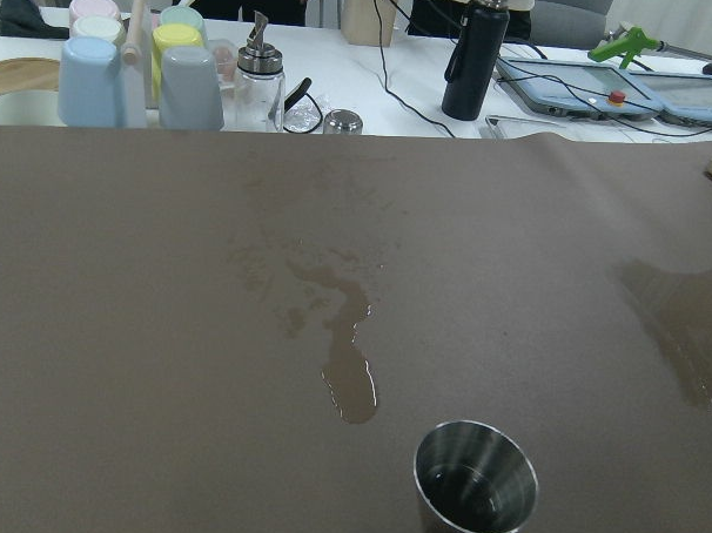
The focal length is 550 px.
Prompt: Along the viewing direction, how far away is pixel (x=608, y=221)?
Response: 58.5 cm

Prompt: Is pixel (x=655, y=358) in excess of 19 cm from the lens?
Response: yes

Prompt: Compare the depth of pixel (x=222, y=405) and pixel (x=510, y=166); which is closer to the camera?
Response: pixel (x=222, y=405)

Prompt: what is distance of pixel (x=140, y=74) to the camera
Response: 57.6 cm

